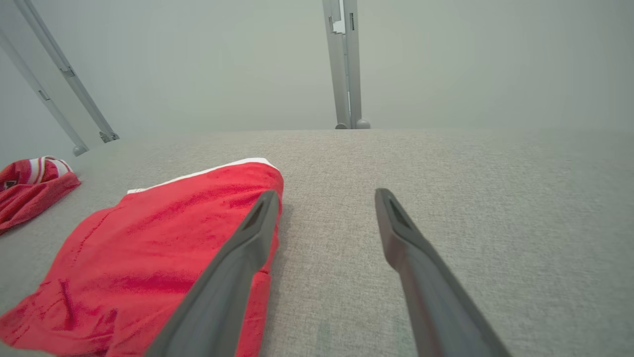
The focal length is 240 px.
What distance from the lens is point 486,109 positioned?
588 mm

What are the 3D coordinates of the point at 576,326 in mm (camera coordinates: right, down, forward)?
(157, 89, 138)

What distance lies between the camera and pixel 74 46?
0.778 metres

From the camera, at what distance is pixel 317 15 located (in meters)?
0.562

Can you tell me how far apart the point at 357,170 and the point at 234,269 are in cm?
23.0

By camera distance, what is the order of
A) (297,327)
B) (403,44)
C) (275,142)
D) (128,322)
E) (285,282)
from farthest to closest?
(403,44), (275,142), (285,282), (297,327), (128,322)

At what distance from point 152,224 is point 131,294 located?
0.169 feet

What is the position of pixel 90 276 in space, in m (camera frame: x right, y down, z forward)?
(-0.150, 0.065, 0.157)

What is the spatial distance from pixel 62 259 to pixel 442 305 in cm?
25.0

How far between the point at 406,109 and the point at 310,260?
56.9 cm

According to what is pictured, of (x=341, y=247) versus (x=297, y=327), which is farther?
(x=341, y=247)

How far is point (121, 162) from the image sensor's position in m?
0.418

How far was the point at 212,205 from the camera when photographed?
190 millimetres

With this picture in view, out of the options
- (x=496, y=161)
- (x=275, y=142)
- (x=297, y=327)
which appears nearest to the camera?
(x=297, y=327)

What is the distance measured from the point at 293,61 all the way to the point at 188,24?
304mm

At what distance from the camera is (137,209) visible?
0.196 meters

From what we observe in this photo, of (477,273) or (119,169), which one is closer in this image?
(477,273)

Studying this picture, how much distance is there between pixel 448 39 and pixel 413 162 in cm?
41.2

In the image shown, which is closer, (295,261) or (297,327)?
(297,327)

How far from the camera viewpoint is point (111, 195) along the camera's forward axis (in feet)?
1.077

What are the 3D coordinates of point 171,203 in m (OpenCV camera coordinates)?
(-0.115, 0.020, 0.192)

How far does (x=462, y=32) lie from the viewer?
512mm

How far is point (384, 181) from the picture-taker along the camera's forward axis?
263 millimetres
